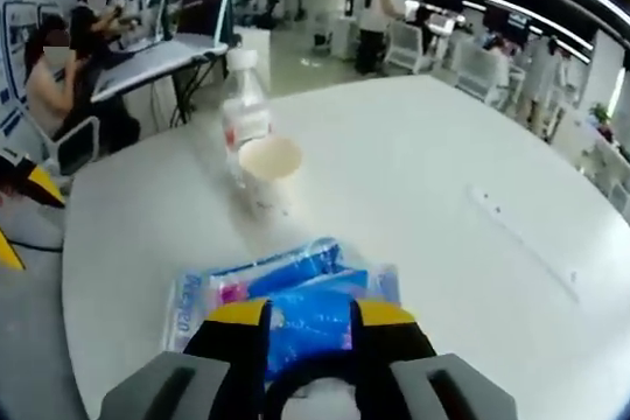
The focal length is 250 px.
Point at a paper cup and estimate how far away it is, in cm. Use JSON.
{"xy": [271, 159], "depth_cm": 25.0}
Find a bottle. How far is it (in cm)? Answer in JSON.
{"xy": [244, 107], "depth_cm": 24.6}
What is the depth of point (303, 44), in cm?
380.7
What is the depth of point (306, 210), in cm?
29.9
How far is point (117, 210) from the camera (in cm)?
27.9
